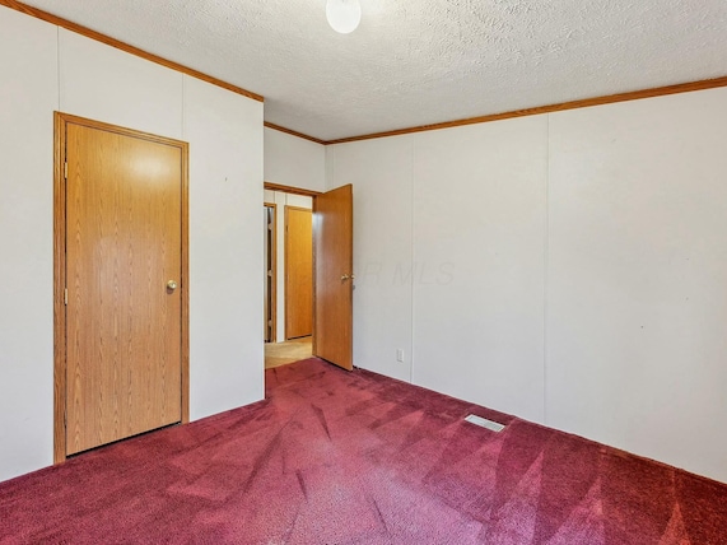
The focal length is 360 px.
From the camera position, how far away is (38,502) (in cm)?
188

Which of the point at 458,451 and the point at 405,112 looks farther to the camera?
the point at 405,112

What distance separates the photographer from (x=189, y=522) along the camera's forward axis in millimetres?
1756

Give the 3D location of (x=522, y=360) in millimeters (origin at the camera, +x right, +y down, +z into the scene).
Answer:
(1338, 742, 2969)

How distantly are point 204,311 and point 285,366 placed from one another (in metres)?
1.70

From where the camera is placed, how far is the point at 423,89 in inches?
107

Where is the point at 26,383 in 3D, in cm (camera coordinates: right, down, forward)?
(-191, 63, 208)

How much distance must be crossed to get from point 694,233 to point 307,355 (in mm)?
4019

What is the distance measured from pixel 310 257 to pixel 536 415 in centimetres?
407

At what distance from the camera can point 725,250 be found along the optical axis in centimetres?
220

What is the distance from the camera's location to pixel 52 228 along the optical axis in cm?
214

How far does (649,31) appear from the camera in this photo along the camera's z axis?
1.86 metres

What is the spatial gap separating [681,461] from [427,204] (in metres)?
2.72

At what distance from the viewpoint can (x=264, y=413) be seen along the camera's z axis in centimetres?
297

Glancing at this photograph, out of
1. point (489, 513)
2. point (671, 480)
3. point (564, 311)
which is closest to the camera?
point (489, 513)

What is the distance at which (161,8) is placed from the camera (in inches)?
75.9

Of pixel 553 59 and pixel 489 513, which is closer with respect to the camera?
pixel 489 513

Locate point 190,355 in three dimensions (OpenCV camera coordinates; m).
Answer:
(-1.31, 0.63, 2.76)

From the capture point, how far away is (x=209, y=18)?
198 centimetres

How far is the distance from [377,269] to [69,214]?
2637mm

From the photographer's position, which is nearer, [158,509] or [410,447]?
[158,509]

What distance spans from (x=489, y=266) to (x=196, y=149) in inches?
101

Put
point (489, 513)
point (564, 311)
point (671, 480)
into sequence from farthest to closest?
point (564, 311), point (671, 480), point (489, 513)
